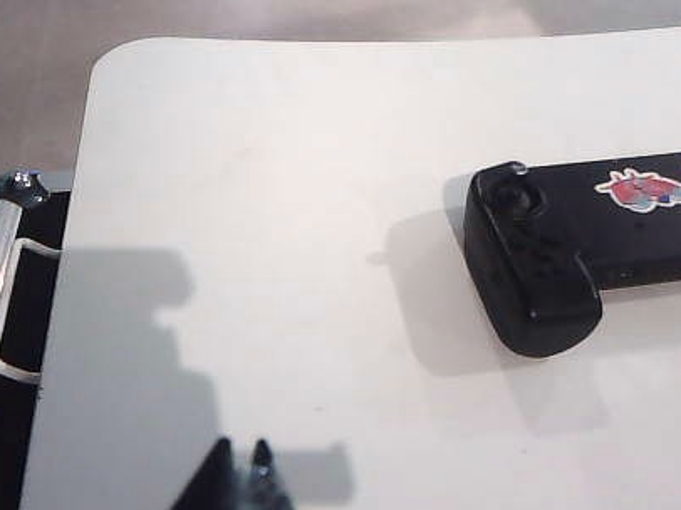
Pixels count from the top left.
Prompt: What distance is the remote control at column 634, row 237 from the robot's fingertips?
Response: 35.0 centimeters

